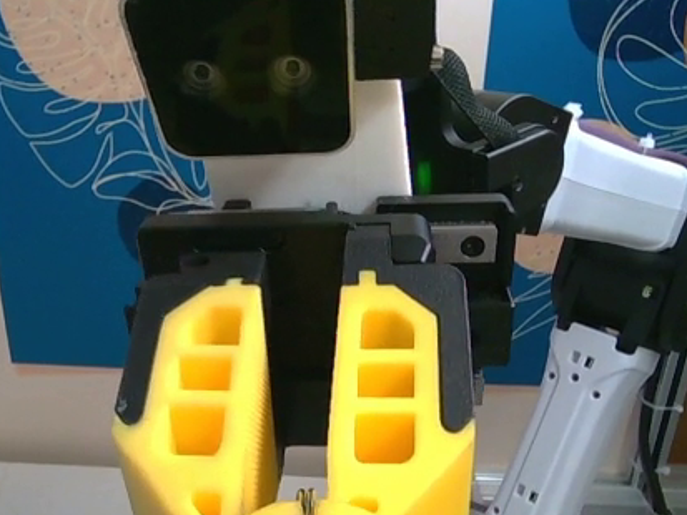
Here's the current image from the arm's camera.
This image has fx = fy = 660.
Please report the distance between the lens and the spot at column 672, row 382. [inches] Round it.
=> 30in.
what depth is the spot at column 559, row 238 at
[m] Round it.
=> 0.74m.
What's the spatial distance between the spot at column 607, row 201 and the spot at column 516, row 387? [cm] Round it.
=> 48cm.
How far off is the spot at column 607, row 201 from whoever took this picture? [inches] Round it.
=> 14in.
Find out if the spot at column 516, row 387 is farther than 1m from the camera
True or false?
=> False.
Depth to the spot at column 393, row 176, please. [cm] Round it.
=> 17cm.
